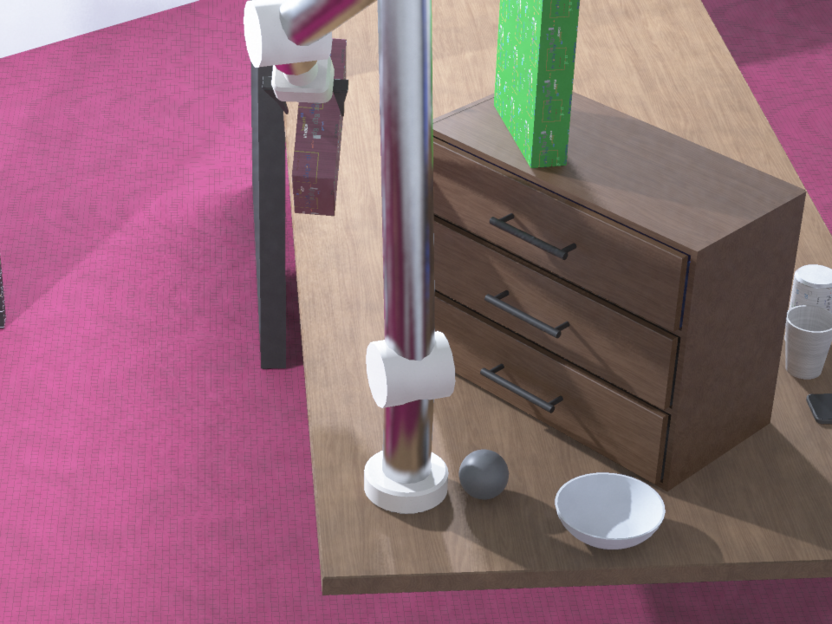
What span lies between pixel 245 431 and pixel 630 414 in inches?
53.33

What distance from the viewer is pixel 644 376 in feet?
8.399

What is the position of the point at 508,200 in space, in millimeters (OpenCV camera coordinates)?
(125, -150, 2623)

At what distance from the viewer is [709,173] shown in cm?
261.1

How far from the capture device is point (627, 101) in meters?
3.663

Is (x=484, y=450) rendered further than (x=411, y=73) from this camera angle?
Yes

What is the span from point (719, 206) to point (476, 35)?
1461 millimetres

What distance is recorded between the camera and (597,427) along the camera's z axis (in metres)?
2.661

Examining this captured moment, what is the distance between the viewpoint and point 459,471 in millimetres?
2584

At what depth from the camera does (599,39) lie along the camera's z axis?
390.6 cm

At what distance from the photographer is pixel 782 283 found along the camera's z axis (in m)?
2.629

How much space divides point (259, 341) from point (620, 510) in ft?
5.357

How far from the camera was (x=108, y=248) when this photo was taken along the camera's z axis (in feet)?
14.412

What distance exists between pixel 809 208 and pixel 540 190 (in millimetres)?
904

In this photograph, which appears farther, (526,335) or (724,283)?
(526,335)

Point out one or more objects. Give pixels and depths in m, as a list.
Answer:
- ball (484, 474): 2.556 m
- cup (807, 340): 2.827 m

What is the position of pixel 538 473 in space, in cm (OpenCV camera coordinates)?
(16.7, 22.1, 265.1)

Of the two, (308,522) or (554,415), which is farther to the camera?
(308,522)
